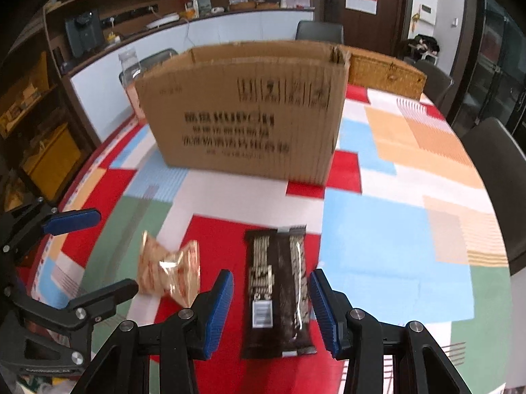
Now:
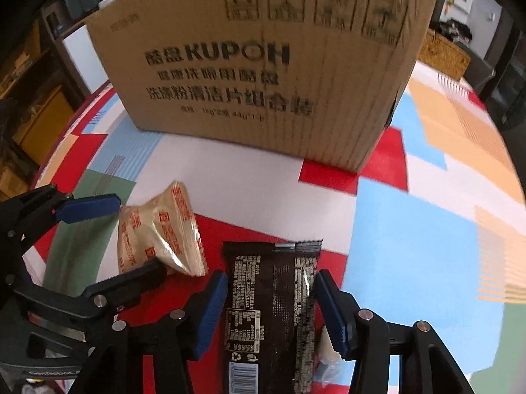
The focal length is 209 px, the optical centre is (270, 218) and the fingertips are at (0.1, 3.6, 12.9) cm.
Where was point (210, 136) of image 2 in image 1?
[227, 169]
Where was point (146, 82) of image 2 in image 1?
[182, 133]
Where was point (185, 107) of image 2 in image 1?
[210, 150]
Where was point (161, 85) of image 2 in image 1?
[194, 136]
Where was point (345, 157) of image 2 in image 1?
[313, 176]
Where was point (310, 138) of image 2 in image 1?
[289, 166]
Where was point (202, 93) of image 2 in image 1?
[223, 142]
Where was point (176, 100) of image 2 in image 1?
[203, 146]
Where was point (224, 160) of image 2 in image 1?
[237, 185]
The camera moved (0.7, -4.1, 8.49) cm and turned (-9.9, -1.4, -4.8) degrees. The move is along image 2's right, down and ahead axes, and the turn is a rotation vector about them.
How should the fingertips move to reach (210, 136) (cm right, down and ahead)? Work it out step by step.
Match in image 1: (227, 169)
Lens distortion: small
Without the rotation = (227, 169) rotated by (9.9, 1.4, 4.8) degrees = (236, 126)
Parallax in x = 236 - 210 = 26 px
Pixels from centre = 236 - 270 = -34 px
Depth = (focal length · move right - pixels from centre · move ahead) / parallax = (209 · 0.7 - (-34) · 8.49) / 26 = (146.3 - (-288.66)) / 26 = 434.96 / 26 = 16.7 cm
Right of the camera ≈ -5.2 cm
Down from the camera ≈ -7.1 cm
From the fingertips = (right, down, depth) - fingertips = (-5.2, -7.1, 16.7) - (0.1, 3.6, 12.9) = (-5.3, -10.7, 3.8) cm
Would closing now pinch that exact spot? no
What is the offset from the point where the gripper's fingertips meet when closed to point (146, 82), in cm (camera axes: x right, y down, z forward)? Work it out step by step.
Match in image 1: (182, 133)
Lens distortion: too large to triangulate
Depth ≈ 11.7 cm
Right of the camera ≈ -9.9 cm
Down from the camera ≈ -10.7 cm
From the fingertips = (right, down, depth) - fingertips = (-9.9, -10.7, 11.7) - (0.1, 3.6, 12.9) = (-10.0, -14.3, -1.2) cm
Would closing now pinch that exact spot? no
